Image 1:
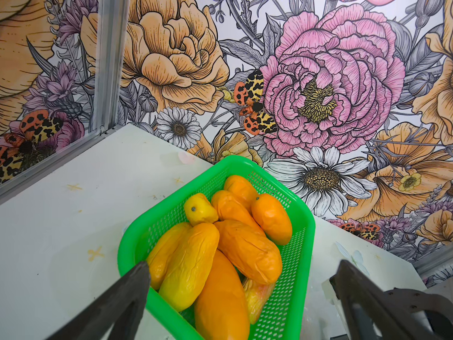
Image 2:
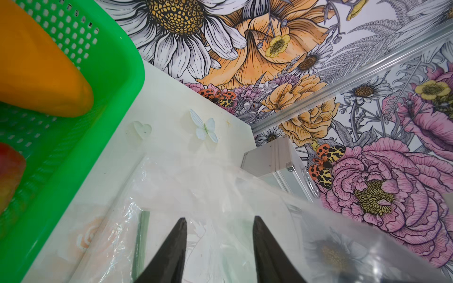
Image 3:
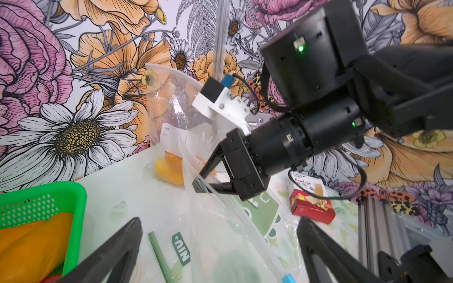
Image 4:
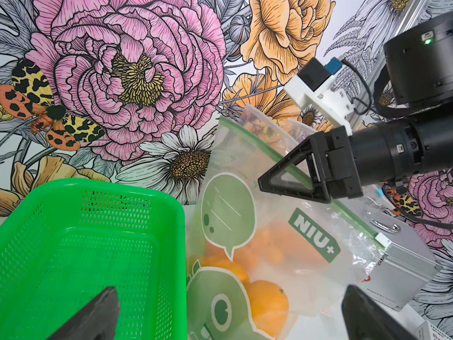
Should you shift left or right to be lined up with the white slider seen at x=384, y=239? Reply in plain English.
In this image, the white slider seen at x=384, y=239 sits on the gripper's right.
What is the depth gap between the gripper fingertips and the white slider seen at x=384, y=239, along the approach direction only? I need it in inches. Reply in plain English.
The approach depth from the fingertips to the white slider seen at x=384, y=239 is about 5.1in.
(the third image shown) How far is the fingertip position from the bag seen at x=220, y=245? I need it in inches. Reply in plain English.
The bag seen at x=220, y=245 sits 13.6in from the gripper's fingertips.
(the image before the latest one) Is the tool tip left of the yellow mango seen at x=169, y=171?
No
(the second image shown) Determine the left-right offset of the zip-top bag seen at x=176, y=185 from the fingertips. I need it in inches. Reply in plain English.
The arm's lateral step to align the jaws with the zip-top bag seen at x=176, y=185 is 3.3in to the left.
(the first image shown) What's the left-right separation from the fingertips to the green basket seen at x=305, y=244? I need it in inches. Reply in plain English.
Relative to the jaws, the side-to-side position of the green basket seen at x=305, y=244 is 4.8in to the right.
